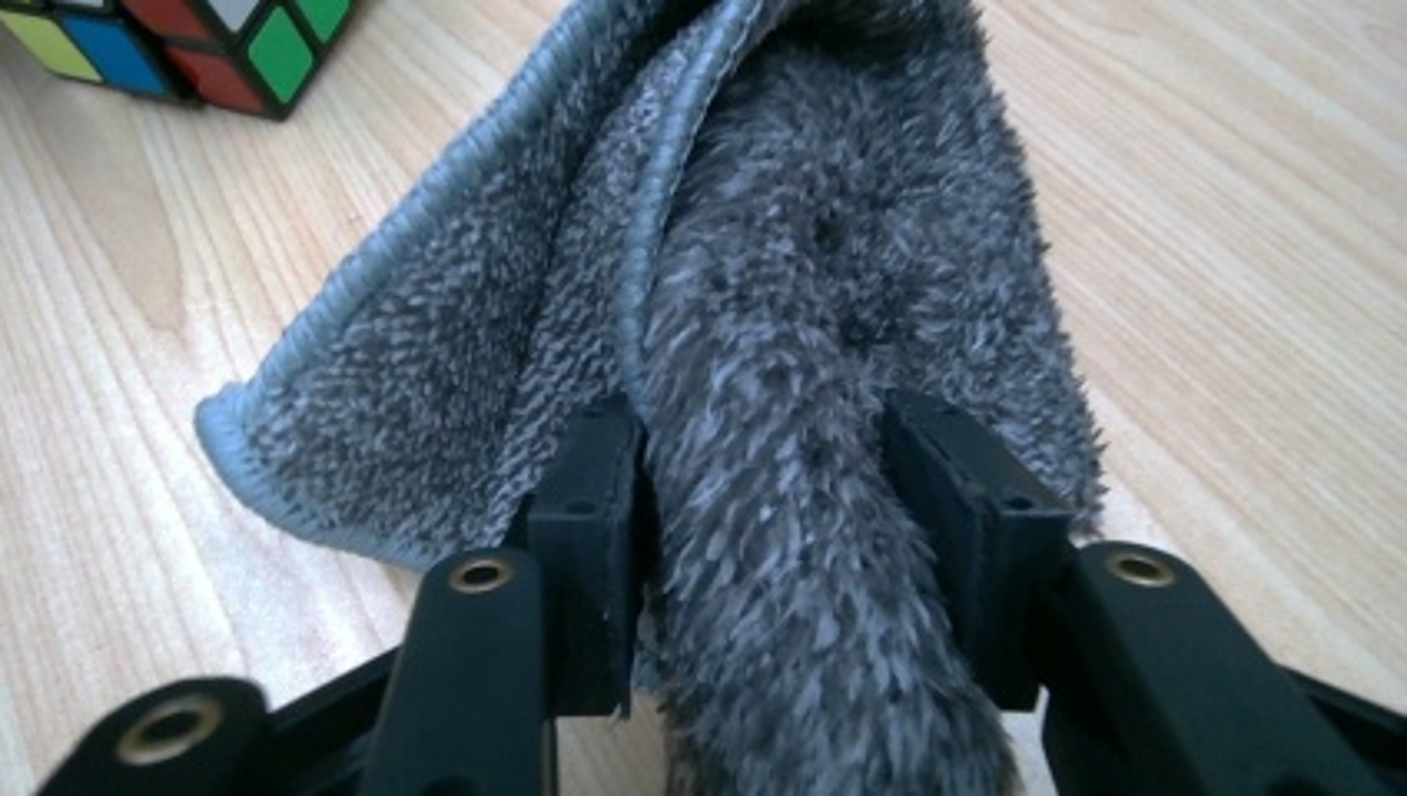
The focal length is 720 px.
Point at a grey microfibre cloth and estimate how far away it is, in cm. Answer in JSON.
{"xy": [721, 233], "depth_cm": 9.3}
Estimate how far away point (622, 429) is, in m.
0.087
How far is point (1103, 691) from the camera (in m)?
0.058
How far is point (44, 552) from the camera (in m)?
0.115
